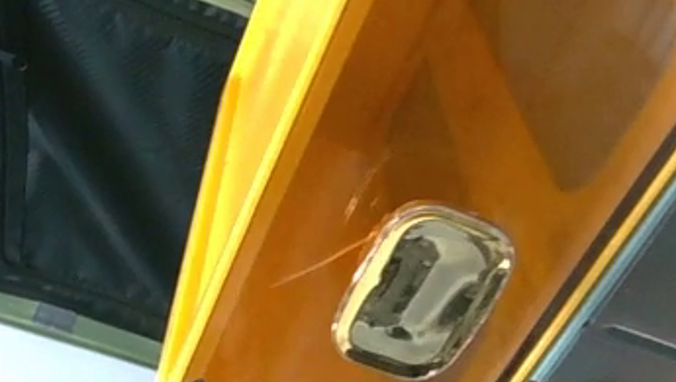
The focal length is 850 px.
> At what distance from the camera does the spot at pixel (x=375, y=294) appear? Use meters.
0.158m
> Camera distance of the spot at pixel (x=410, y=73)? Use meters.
0.157m
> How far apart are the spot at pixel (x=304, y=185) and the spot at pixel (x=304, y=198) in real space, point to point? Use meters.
0.003m
